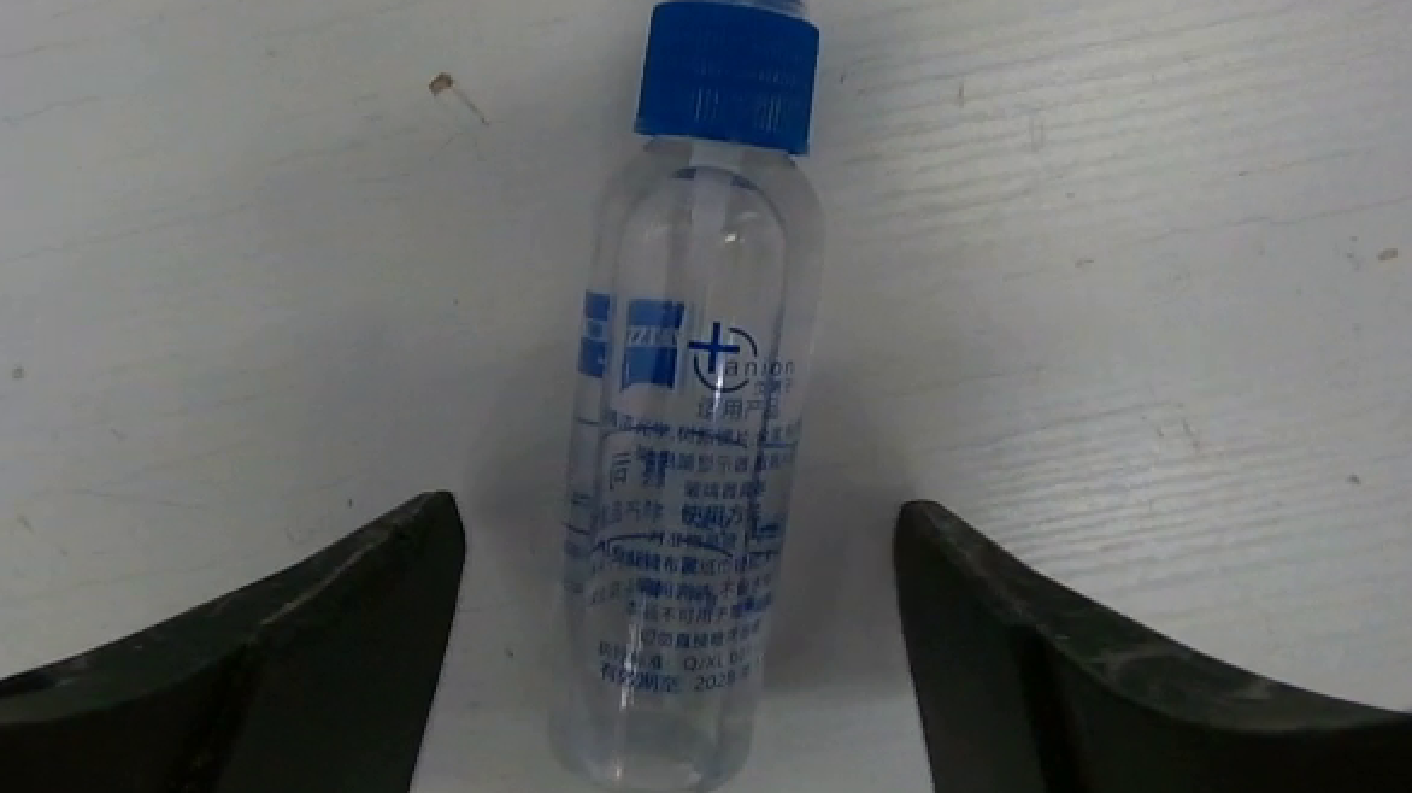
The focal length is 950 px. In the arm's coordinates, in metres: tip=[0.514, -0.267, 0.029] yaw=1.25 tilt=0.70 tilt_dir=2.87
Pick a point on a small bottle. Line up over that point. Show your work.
Small bottle: at (704, 283)
Spot straight below the gripper: (675, 518)
Error right in the image ≈ 0.005 m
Error up in the image ≈ 0.038 m
Image right, in the arm's axes = (cos(yaw), sin(yaw)) = (cos(1.25), sin(1.25)) = (0.315, 0.949)
Image up, in the arm's axes = (-sin(yaw), cos(yaw)) = (-0.949, 0.315)
Move = error right · image right + error up · image up = 0.005 · (0.315, 0.949) + 0.038 · (-0.949, 0.315) = (-0.034, 0.017) m
New position = tip + move = (0.514, -0.267) + (-0.034, 0.017) = (0.480, -0.250) m
Distance to move = √((-0.034)² + 0.017²) = 0.038 m
Lined up already (within 0.02 m)? 0.038 ≥ 0.02, so no
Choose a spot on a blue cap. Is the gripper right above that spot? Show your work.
Blue cap: at (731, 66)
Spot straight below the gripper: (675, 518)
Error right in the image ≈ 0.008 m
Error up in the image ≈ 0.064 m
Image right, in the arm's axes = (cos(yaw), sin(yaw)) = (cos(1.25), sin(1.25)) = (0.315, 0.949)
Image up, in the arm's axes = (-sin(yaw), cos(yaw)) = (-0.949, 0.315)
Move = error right · image right + error up · image up = 0.008 · (0.315, 0.949) + 0.064 · (-0.949, 0.315) = (-0.058, 0.028) m
New position = tip + move = (0.514, -0.267) + (-0.058, 0.028) = (0.456, -0.239) m
Distance to move = √((-0.058)² + 0.028²) = 0.064 m
Lined up (within 0.02 m)? 0.064 ≥ 0.02, so no
